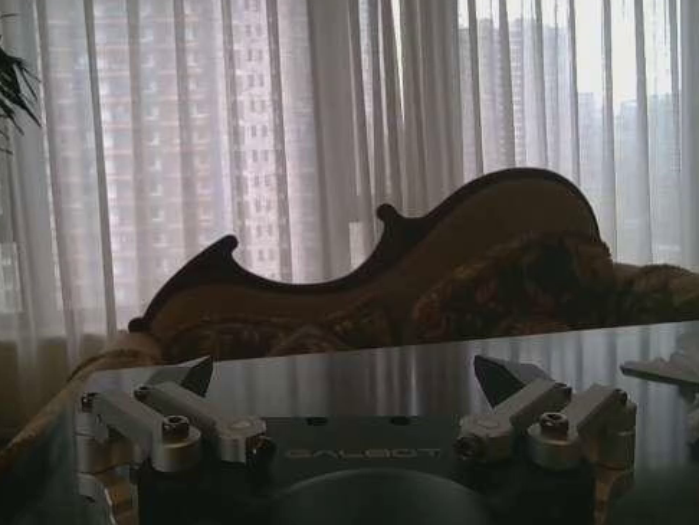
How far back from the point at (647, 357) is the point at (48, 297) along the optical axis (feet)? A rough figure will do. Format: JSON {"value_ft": 6}
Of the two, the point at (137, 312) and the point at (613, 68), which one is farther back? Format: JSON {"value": "point at (613, 68)"}
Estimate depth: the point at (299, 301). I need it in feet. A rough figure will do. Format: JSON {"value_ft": 6}
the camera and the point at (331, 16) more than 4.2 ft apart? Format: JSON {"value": true}
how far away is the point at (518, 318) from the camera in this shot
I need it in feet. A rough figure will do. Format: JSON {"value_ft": 6}
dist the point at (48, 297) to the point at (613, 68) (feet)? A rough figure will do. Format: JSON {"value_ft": 9}
